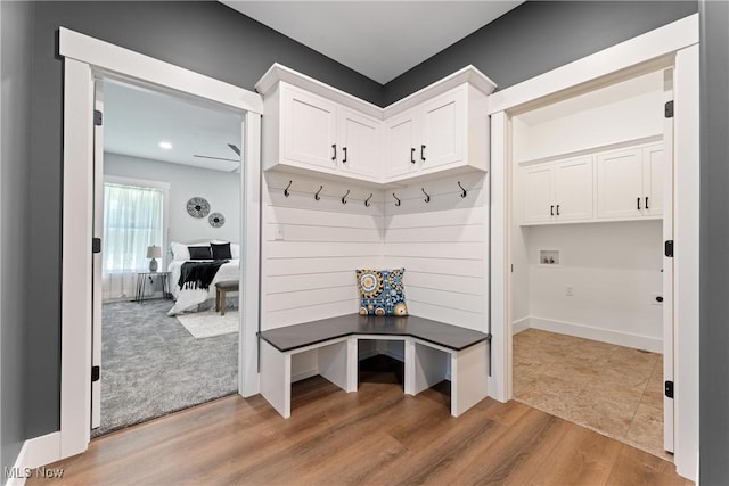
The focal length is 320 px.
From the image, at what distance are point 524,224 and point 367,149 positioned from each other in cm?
253

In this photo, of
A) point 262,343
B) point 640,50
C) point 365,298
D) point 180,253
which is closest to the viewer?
point 640,50

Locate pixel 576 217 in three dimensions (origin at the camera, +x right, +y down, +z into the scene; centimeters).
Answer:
(245, -29, 364)

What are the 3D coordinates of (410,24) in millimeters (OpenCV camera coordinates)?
(343, -1627, 2348)

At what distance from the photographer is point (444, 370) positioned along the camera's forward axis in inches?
101

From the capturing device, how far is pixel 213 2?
6.89 ft

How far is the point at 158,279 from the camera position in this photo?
20.6 ft

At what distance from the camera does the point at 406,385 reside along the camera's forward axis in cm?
233

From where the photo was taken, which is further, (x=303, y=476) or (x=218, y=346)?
(x=218, y=346)

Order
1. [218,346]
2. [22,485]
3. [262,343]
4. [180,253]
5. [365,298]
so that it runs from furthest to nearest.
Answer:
[180,253] → [218,346] → [365,298] → [262,343] → [22,485]

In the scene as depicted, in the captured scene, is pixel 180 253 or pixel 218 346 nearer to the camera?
pixel 218 346

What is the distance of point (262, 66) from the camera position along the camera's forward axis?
2342 mm

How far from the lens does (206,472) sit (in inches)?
59.4

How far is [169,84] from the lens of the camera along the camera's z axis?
1915 mm

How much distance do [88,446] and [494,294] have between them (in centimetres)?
256

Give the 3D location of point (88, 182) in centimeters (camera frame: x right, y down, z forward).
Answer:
(-146, -32, 167)

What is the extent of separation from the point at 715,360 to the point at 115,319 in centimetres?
572

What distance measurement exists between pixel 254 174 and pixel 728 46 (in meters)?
2.23

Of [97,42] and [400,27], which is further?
[400,27]

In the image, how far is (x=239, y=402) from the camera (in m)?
2.18

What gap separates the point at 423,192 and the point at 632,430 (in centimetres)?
208

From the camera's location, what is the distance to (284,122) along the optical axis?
2.14m

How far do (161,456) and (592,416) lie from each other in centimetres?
254
